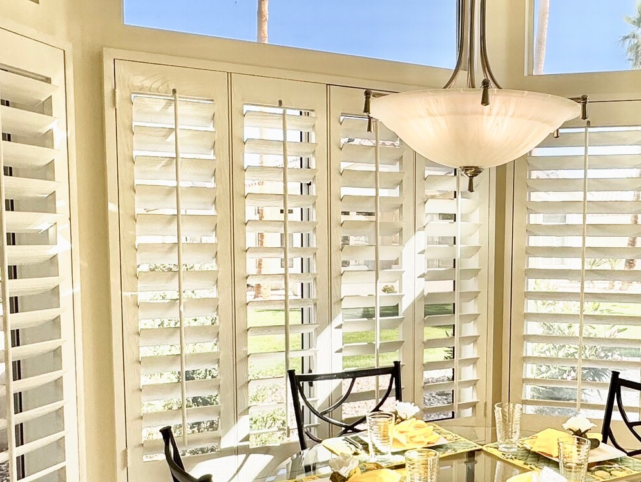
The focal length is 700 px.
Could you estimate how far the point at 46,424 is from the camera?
2.60 metres

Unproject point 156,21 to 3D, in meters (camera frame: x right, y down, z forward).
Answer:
(-0.60, -0.82, 2.89)

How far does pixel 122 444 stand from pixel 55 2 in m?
1.59

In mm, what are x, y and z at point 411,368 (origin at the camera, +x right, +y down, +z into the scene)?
(419, 586, 3157)

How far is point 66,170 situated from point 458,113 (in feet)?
4.72

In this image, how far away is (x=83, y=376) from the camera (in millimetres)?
2699

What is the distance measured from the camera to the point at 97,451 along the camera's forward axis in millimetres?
2751

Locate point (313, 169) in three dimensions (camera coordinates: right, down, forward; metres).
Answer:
(-0.02, -0.29, 2.95)

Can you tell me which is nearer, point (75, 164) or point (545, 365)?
point (75, 164)

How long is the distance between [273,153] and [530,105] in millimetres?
1227

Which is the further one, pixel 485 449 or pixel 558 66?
pixel 558 66

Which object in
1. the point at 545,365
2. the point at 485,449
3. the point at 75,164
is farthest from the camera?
the point at 545,365

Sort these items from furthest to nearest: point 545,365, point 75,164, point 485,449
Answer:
point 545,365, point 75,164, point 485,449

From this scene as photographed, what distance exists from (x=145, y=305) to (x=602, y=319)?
1.96 meters

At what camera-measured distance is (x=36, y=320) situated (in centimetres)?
246

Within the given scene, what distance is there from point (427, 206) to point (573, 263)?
732 millimetres

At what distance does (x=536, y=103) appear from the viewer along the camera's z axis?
1931mm

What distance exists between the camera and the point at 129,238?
2.74 metres

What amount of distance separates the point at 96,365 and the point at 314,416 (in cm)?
85

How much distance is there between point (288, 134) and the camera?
2962mm

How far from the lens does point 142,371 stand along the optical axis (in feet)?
8.98

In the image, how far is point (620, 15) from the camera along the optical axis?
319 cm

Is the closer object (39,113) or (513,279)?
(39,113)
